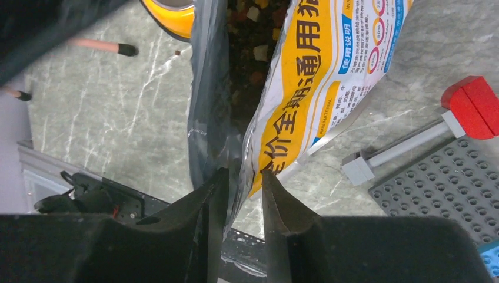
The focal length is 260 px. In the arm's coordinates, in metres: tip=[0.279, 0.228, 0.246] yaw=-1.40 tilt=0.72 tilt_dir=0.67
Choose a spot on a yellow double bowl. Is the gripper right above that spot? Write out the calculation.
Yellow double bowl: at (172, 12)
Where the gripper would land: (244, 172)
Error right in the picture ≈ -0.194 m
Error up in the picture ≈ 0.139 m
Picture right, in the arm's axes = (cos(yaw), sin(yaw)) = (cos(-1.40), sin(-1.40)) = (0.170, -0.985)
Picture up, in the arm's axes = (-sin(yaw), cos(yaw)) = (0.985, 0.170)
Move = error right × picture right + error up × picture up = -0.194 × (0.170, -0.985) + 0.139 × (0.985, 0.170) = (0.104, 0.215) m
New position = tip + move = (0.279, 0.228) + (0.104, 0.215) = (0.383, 0.443) m
Length of the move = √(0.104² + 0.215²) = 0.239 m
Lined up (within 0.02 m)? 0.239 ≥ 0.02, so no
